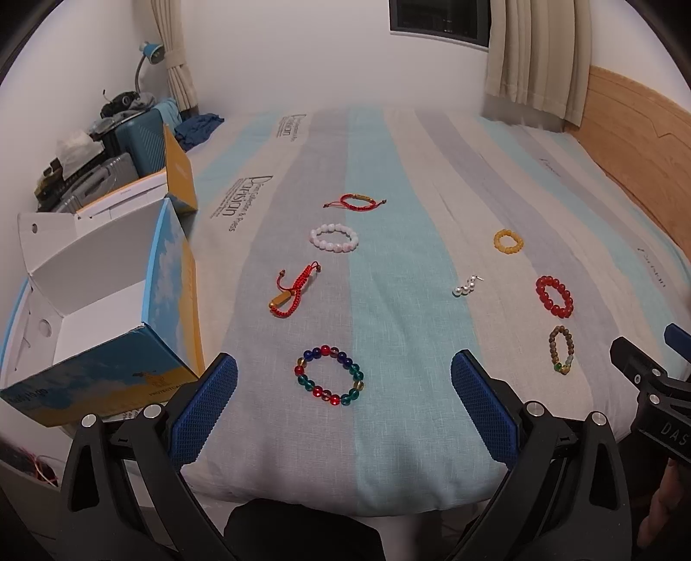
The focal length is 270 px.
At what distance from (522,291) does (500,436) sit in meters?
0.32

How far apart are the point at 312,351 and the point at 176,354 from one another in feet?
0.44

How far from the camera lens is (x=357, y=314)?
29.7cm

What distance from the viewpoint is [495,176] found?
59.5 centimetres

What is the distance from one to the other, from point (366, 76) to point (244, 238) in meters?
1.03

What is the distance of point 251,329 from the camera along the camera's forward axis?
28.5 cm

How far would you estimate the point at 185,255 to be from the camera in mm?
318

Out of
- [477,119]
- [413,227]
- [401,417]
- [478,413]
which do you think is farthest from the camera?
[477,119]

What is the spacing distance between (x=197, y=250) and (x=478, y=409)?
1.435ft

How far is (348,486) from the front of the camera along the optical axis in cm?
17.4

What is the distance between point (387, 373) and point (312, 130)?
2.992 ft

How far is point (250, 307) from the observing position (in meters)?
0.30

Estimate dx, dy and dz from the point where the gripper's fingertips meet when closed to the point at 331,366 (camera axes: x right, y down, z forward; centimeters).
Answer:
(-1.2, 4.7, 12.3)

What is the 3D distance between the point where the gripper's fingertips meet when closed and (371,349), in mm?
143

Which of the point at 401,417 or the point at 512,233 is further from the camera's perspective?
the point at 512,233

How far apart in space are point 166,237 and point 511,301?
43.5cm

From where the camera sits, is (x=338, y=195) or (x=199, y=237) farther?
(x=338, y=195)

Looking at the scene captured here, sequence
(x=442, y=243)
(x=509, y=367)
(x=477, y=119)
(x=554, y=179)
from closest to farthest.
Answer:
(x=509, y=367) < (x=442, y=243) < (x=554, y=179) < (x=477, y=119)

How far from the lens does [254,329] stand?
0.28 metres

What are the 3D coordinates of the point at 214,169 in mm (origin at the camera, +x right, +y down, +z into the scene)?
(-389, -342, 678)

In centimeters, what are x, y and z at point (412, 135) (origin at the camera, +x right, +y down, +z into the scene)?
(23.9, -51.9, 80.4)

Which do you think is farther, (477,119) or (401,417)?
(477,119)

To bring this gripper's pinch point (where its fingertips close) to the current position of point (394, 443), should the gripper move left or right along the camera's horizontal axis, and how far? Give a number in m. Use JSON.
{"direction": "right", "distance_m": 0.044}

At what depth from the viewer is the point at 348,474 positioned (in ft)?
0.60

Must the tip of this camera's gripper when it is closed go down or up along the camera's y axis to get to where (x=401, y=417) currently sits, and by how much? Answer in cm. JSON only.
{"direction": "down", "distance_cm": 8.7}

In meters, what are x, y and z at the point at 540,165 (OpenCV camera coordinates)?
(0.716, -0.431, 0.701)

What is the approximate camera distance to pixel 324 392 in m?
0.23
